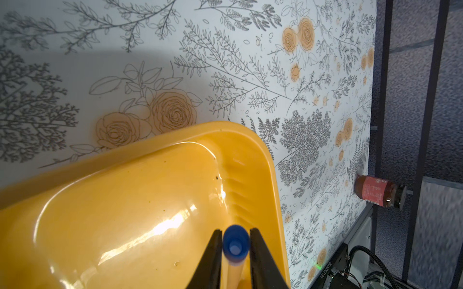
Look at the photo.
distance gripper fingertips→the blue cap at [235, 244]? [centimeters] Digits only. 1.4
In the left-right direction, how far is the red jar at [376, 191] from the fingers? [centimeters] right: 32.6
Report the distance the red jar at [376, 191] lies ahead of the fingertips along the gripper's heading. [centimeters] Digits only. 22.3
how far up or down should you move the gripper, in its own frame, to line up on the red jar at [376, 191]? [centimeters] down: 17.3
